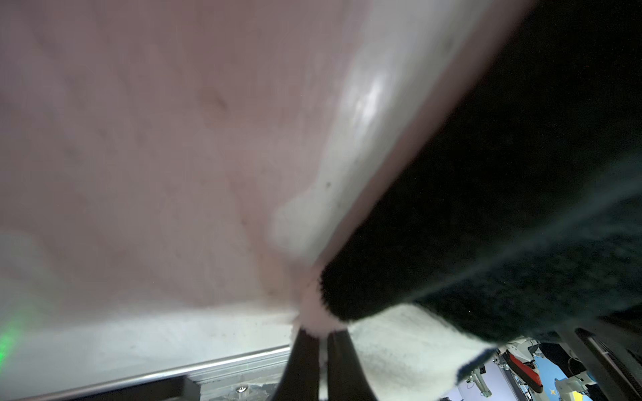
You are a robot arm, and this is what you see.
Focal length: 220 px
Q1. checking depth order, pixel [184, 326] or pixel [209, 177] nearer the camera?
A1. Pixel [209, 177].

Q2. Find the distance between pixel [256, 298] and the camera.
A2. 73mm.

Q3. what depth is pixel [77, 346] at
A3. 70mm.

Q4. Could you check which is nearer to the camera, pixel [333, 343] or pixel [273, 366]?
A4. Pixel [333, 343].

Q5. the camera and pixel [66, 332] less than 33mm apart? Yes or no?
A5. No.

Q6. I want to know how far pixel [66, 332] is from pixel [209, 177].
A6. 70mm.

